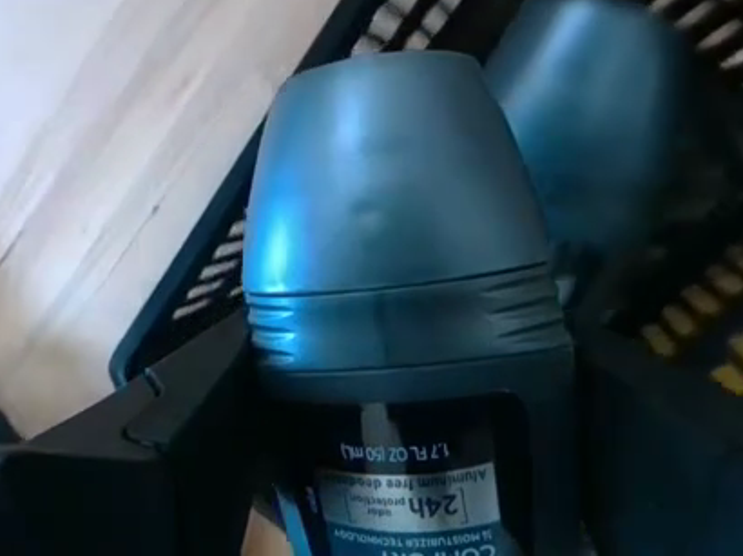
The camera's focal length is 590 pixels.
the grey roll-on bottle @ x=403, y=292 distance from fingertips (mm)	37
